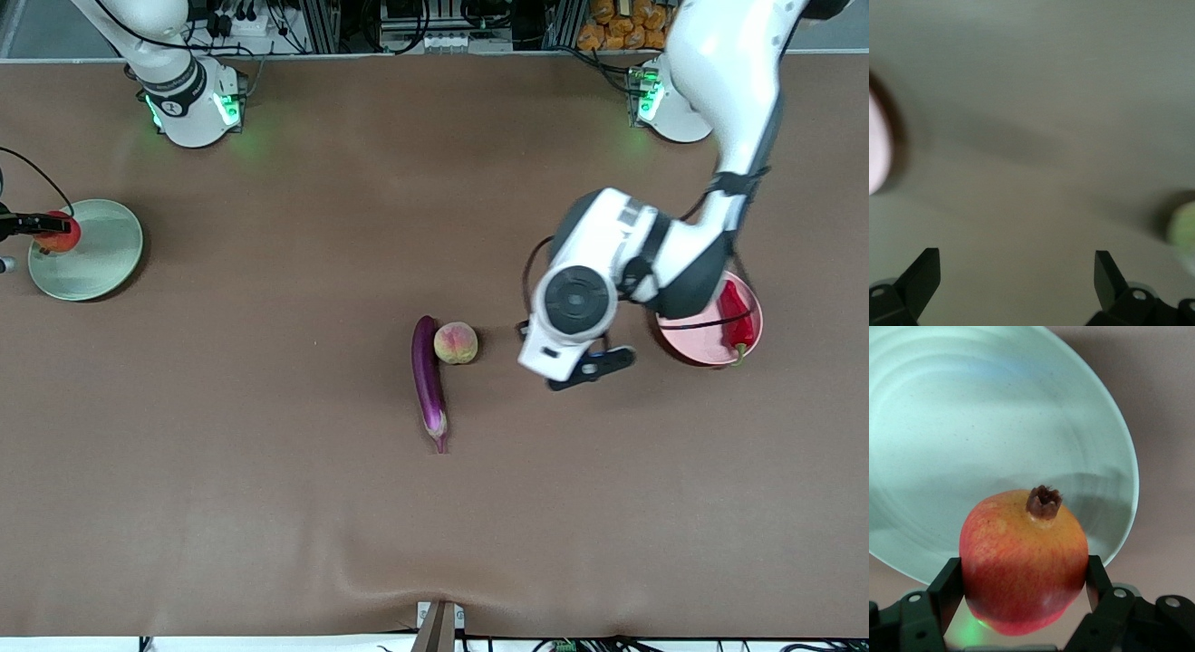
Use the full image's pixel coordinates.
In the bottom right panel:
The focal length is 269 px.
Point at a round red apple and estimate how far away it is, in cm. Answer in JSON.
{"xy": [1023, 561], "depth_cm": 12.0}
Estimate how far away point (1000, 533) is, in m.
0.126
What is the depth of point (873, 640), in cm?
9.9
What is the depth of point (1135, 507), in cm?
15.5
